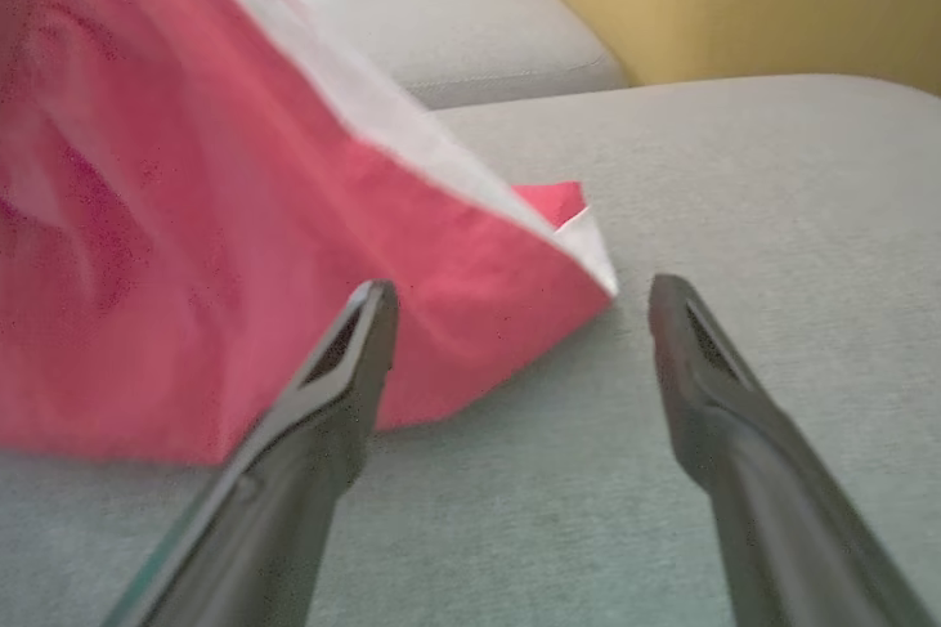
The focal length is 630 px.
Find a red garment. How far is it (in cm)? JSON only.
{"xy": [84, 213], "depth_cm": 18.7}
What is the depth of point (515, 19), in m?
0.778
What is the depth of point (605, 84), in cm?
70.1
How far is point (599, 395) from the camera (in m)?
0.219
